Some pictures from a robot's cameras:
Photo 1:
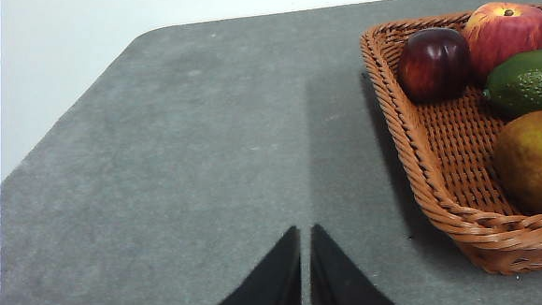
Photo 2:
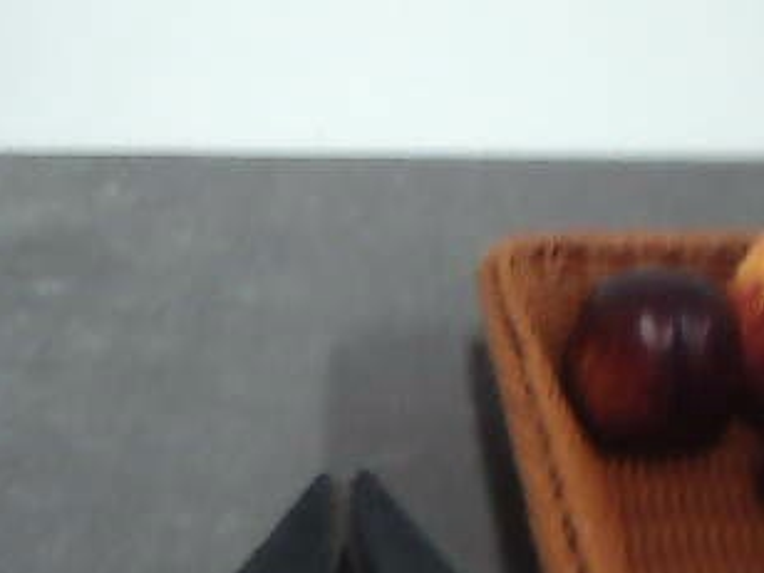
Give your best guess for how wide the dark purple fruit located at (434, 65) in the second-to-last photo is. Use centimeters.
roughly 6.0cm
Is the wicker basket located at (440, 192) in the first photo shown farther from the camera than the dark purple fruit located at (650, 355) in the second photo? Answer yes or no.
no
